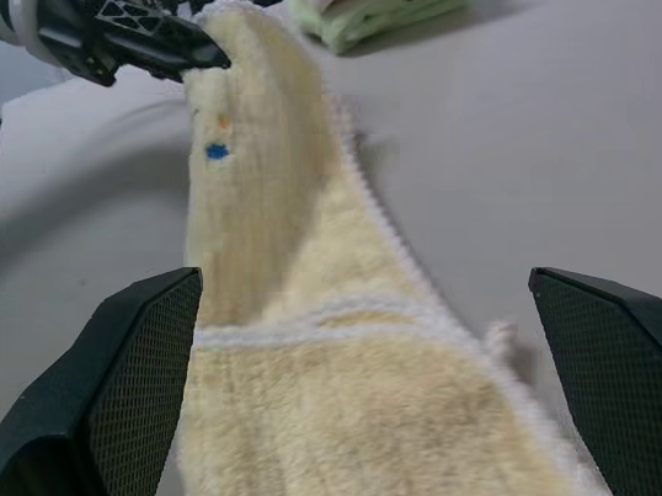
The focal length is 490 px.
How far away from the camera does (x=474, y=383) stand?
6.84 inches

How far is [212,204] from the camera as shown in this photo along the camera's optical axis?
9.57 inches

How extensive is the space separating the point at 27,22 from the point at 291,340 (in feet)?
0.715

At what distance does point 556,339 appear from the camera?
3.79 inches

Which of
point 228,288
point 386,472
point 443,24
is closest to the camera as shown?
point 386,472

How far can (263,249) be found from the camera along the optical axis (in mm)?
242

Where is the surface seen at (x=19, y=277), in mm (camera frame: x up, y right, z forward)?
(-18, -192, 290)

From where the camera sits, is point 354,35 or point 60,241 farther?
point 354,35

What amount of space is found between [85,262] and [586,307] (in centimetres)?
27.9

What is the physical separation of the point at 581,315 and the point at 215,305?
0.552 feet

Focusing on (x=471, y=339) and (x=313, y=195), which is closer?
(x=471, y=339)

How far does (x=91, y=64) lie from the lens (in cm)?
25.9

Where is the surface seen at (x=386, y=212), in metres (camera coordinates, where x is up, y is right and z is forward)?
(0.018, 0.029, 0.251)

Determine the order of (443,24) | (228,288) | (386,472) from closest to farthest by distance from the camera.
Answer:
(386,472) < (228,288) < (443,24)

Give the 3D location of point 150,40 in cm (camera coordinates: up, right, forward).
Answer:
(10.4, -9.0, 23.5)

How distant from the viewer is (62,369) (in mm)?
62

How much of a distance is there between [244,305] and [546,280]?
15.2 cm

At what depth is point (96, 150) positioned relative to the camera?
388 mm

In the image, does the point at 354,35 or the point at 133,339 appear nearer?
the point at 133,339

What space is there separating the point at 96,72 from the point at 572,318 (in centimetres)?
27.3

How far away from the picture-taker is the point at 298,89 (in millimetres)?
279

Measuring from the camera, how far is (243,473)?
17.5 cm

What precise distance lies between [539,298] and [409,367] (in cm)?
8.7
